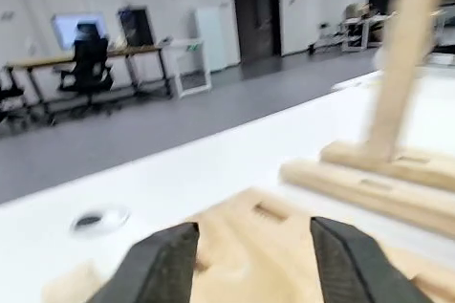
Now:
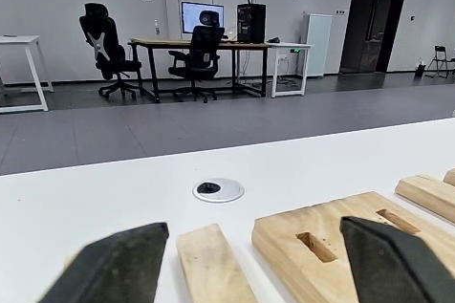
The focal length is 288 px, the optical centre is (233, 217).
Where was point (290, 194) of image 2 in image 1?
[179, 206]
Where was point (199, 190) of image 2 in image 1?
[79, 225]
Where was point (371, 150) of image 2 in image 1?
[257, 140]
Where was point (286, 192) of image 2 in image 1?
[175, 204]
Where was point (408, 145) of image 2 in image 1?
[290, 128]
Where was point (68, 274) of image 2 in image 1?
on the gripper
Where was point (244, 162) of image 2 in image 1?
[130, 181]
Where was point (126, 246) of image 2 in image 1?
on the gripper
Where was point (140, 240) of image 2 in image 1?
on the gripper
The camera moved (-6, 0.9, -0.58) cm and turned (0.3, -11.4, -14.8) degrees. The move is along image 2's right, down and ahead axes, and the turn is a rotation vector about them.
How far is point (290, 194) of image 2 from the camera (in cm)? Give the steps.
Same point in image 1: (179, 206)
Lens distortion: small
With the camera's turn undone = (179, 206) rotated by (-0.3, 11.4, 14.8) degrees = (241, 202)
Parallax in x = 241 - 290 = -49 px
Pixels from centre = 241 - 233 = 8 px
Depth = (focal length · move right - pixels from centre · move ahead) / parallax = (288 · (-6) - 8 · (-0.58)) / (-49) = (-1728 - (-4.64)) / (-49) = -1723.36 / (-49) = 35.2 cm
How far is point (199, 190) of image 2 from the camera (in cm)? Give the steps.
Same point in image 1: (79, 225)
Lens distortion: small
With the camera's turn undone = (79, 225) rotated by (-0.3, 11.4, 14.8) degrees = (148, 196)
Parallax in x = 148 - 199 = -51 px
Pixels from centre = 148 - 233 = -85 px
Depth = (focal length · move right - pixels from centre · move ahead) / parallax = (288 · (-6) - (-85) · (-0.58)) / (-51) = (-1728 - 49.3) / (-51) = -1777.3 / (-51) = 34.8 cm
